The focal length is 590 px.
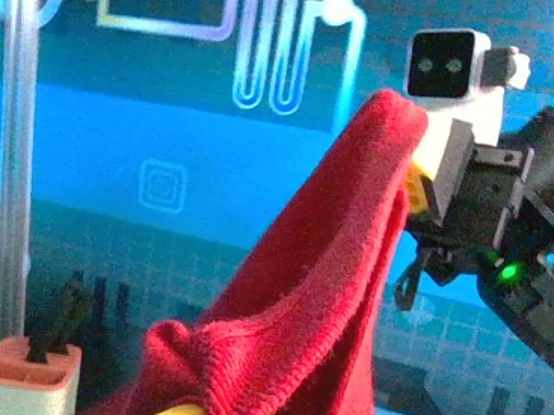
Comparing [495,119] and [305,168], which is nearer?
[495,119]

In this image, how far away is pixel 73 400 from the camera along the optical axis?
2.770ft

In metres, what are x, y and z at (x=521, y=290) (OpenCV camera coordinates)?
(0.168, 0.058, 0.429)

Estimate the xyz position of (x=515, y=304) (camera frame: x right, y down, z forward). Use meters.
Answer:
(0.164, 0.068, 0.429)

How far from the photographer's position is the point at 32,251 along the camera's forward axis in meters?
0.957

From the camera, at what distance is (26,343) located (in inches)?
33.60

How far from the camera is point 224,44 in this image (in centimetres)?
81.4

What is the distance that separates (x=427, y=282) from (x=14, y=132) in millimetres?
661

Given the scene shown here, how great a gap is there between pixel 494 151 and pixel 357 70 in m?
0.444

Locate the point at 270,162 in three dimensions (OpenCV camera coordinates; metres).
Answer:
(-0.010, -0.063, 0.830)

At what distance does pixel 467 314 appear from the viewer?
81.5 centimetres

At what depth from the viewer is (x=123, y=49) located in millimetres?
849

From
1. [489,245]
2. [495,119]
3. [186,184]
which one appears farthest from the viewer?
[186,184]

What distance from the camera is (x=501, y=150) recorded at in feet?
1.183

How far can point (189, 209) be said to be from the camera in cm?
87.5

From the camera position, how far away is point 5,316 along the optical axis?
38.20 inches

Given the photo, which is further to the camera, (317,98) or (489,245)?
(317,98)

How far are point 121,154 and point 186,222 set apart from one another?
145 millimetres

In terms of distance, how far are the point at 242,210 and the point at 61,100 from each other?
1.097ft

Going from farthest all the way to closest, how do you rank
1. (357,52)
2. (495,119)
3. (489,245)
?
(357,52), (495,119), (489,245)

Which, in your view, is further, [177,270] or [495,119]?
[177,270]

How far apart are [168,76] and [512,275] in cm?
57.1

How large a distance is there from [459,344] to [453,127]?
0.577 meters
